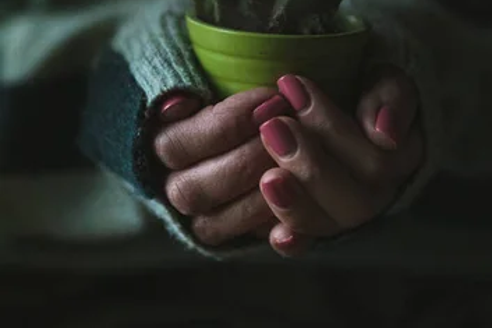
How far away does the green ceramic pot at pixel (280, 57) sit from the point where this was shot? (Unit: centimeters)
63.9 cm

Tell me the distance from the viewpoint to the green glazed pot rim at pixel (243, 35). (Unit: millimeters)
641 mm

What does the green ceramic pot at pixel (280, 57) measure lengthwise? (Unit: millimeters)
74 mm

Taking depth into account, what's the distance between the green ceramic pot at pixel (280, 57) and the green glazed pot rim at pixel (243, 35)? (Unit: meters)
0.019 m

